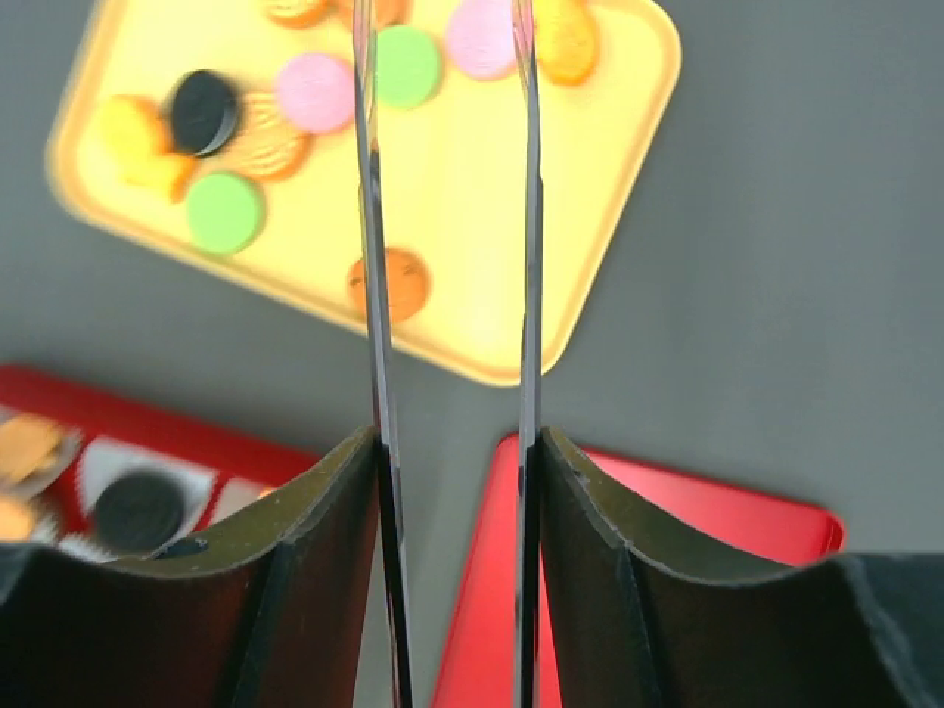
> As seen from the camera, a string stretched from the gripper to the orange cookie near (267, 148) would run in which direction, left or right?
left
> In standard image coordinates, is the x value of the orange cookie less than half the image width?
yes
